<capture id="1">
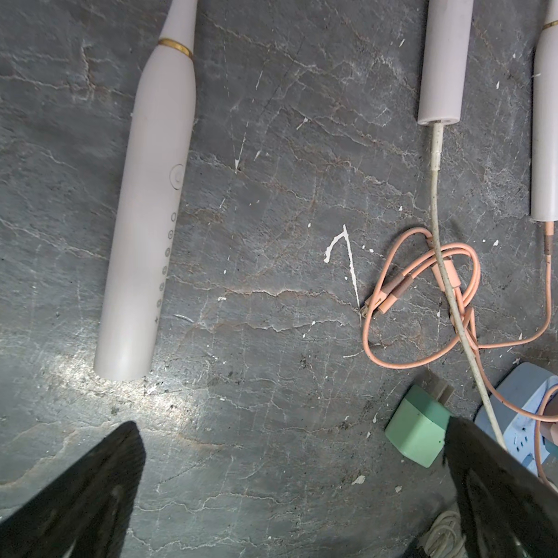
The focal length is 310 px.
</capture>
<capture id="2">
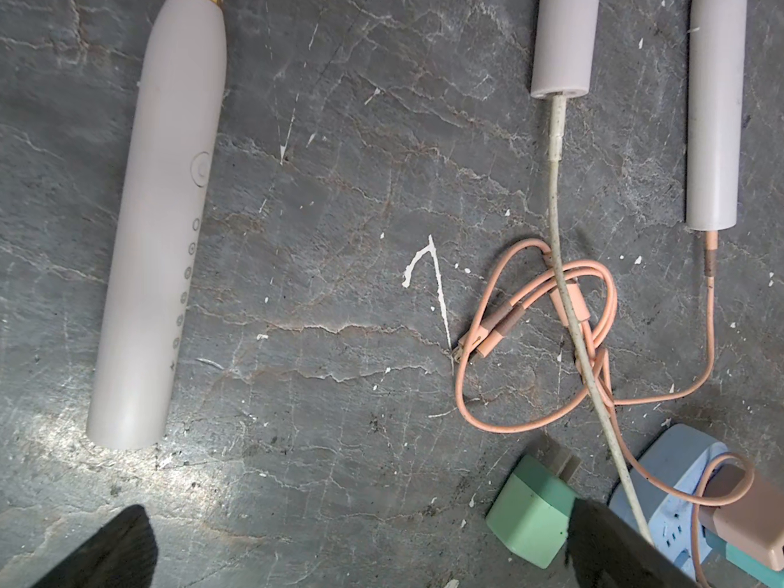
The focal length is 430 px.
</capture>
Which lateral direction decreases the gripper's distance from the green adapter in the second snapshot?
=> Right.
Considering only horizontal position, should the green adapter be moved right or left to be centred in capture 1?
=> Left.
